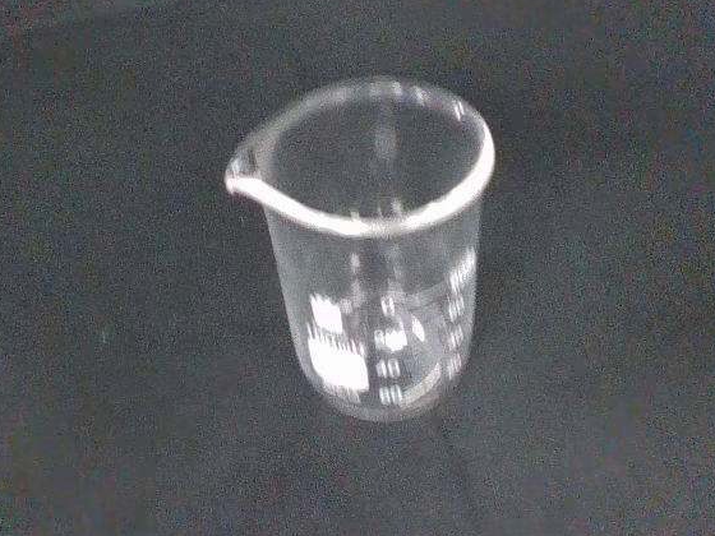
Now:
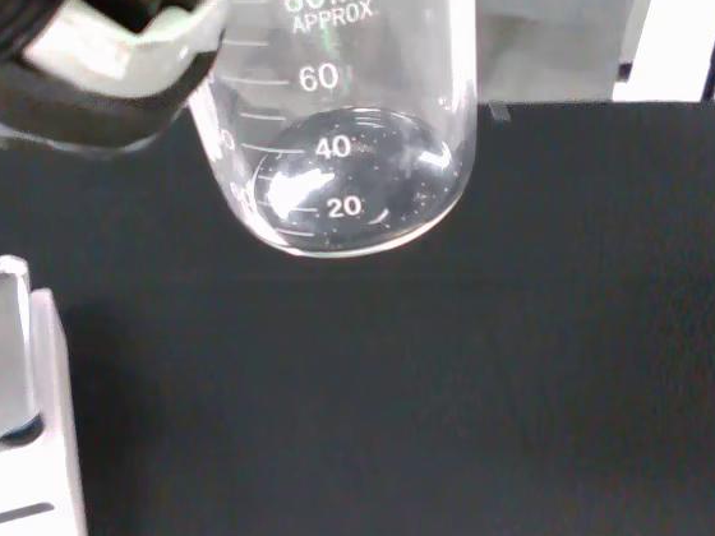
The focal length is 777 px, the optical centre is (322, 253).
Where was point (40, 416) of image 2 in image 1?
out of view
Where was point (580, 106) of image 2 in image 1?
out of view
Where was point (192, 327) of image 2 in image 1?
out of view
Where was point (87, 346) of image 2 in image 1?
out of view
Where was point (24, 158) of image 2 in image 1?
out of view
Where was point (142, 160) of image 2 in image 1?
out of view
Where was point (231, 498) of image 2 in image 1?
out of view
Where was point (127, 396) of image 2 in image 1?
out of view
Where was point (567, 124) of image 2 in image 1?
out of view
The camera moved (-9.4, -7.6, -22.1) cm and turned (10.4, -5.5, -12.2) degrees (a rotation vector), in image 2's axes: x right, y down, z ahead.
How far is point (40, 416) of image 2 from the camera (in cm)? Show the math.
In image 1: out of view, so can't triangulate
Depth by eye ~ 42.2 cm
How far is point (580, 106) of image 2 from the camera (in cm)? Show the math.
In image 1: out of view, so can't triangulate
Depth by eye ~ 85.9 cm
